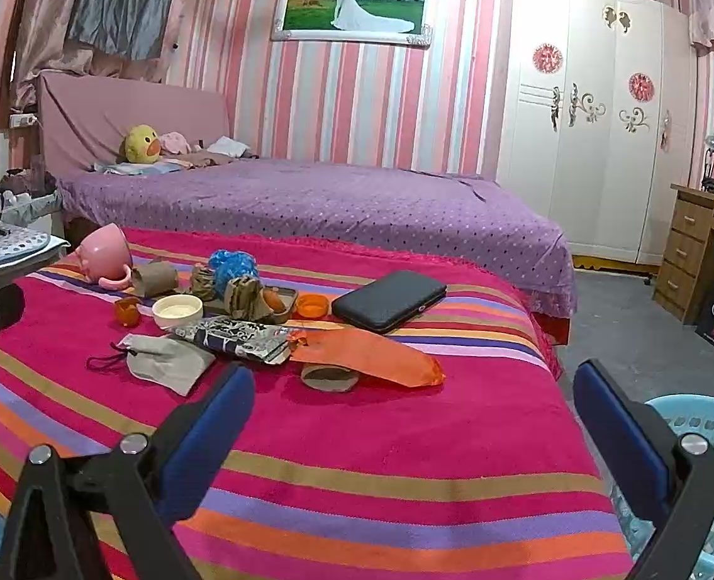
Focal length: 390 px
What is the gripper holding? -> The gripper is open and isn't holding anything.
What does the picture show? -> An open gripper faces a bright striped cloth with assorted small items on it, in a bedroom with a purple-covered bed and a white wardrobe.
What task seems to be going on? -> Possibly picking up or sorting small items
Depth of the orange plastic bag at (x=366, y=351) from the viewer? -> about 0.34 m
